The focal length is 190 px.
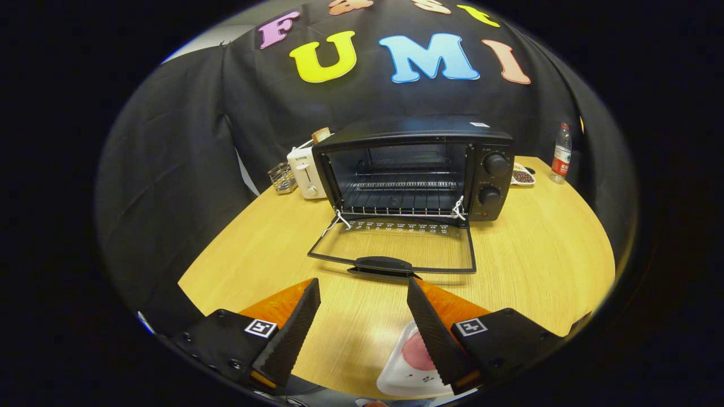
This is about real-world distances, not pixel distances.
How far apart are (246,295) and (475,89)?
1.00 m

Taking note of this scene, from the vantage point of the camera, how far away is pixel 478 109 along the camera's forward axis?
1.692ft

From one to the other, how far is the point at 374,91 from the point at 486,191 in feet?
2.02

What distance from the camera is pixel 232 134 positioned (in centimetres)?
70.8

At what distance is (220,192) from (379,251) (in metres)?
0.88

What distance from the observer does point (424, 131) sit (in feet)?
0.83

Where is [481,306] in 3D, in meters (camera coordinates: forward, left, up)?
(0.187, -0.159, -0.152)

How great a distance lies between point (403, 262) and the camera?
0.24 m

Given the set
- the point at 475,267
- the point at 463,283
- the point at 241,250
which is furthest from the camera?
the point at 241,250

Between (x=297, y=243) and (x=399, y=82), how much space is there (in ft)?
2.34

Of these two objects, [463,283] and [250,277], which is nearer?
[463,283]

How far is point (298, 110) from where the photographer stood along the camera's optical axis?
67.2 cm

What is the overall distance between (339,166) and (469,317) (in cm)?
35.7

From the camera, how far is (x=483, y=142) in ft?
0.68

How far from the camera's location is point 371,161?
0.52m

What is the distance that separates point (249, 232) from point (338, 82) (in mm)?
719

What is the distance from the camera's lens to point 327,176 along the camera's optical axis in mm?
340

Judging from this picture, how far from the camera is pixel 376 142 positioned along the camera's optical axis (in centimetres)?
26.4

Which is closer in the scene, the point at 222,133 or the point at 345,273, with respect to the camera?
the point at 345,273

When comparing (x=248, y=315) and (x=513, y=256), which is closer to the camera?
(x=248, y=315)

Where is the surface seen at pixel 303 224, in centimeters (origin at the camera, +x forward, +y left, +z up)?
(43.8, 15.6, -3.9)

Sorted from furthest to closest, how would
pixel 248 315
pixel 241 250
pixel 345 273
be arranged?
1. pixel 241 250
2. pixel 345 273
3. pixel 248 315

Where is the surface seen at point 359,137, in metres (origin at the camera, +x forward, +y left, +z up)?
(0.287, 0.012, 0.141)
